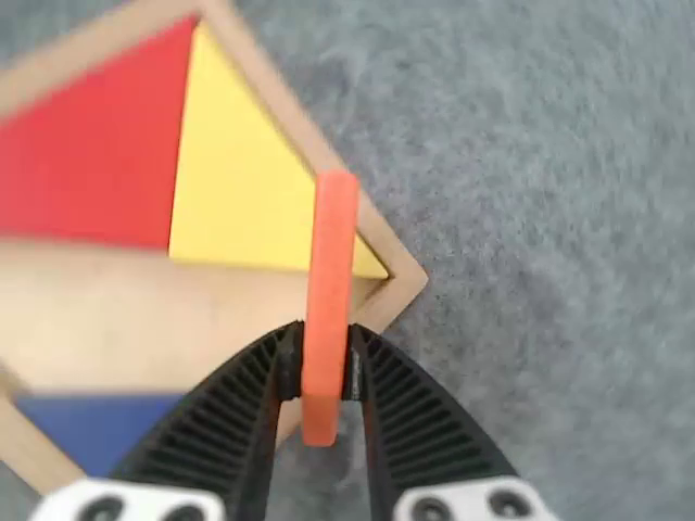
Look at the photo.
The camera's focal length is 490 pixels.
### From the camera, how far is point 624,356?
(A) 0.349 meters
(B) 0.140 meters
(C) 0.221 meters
(C) 0.221 meters

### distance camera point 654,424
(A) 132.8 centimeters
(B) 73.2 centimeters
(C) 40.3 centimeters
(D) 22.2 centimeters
(D) 22.2 centimeters

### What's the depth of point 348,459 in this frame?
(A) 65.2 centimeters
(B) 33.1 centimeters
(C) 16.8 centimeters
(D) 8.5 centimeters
(C) 16.8 centimeters

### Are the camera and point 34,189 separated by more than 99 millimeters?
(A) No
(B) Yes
(B) Yes

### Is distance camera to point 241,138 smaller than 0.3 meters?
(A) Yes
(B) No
(A) Yes

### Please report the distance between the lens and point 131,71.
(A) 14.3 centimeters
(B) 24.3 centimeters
(A) 14.3 centimeters

